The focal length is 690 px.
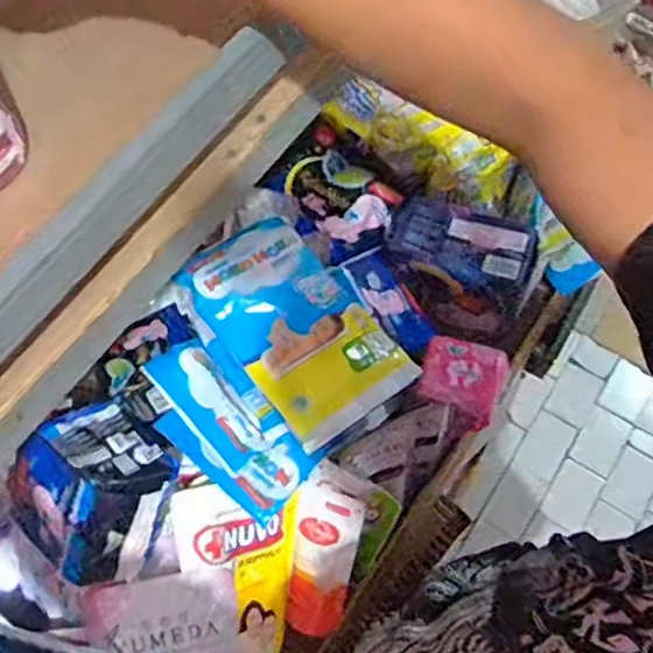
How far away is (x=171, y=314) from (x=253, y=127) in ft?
0.986

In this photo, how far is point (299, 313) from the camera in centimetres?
66.5

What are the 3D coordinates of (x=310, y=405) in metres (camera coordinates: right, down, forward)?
(-0.014, 0.069, 0.613)

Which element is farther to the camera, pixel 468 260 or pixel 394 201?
pixel 394 201

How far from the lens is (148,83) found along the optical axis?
19.62 inches

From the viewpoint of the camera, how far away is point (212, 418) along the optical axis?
63.1 centimetres

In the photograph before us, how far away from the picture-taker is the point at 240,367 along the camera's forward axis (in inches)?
25.47

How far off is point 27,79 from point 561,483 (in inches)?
54.32

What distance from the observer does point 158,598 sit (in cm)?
65.4

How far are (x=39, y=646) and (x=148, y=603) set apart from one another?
97 mm

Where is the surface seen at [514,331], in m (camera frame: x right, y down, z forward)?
(0.214, 0.006, 0.791)

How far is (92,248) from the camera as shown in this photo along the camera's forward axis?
39.8 cm

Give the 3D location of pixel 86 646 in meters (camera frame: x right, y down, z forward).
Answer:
(-0.216, 0.288, 0.626)

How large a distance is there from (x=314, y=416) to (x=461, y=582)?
193mm

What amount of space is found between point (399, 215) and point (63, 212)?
462 millimetres

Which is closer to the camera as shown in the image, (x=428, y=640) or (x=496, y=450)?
(x=428, y=640)

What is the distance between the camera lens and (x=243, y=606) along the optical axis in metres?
0.662

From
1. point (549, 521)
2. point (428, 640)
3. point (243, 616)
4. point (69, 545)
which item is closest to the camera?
point (428, 640)

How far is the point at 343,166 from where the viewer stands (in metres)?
0.882

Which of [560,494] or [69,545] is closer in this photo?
[69,545]

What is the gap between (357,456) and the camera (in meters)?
0.679

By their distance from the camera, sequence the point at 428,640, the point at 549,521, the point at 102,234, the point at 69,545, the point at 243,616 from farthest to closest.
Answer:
the point at 549,521
the point at 243,616
the point at 69,545
the point at 428,640
the point at 102,234

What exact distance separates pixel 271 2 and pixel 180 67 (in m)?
0.186
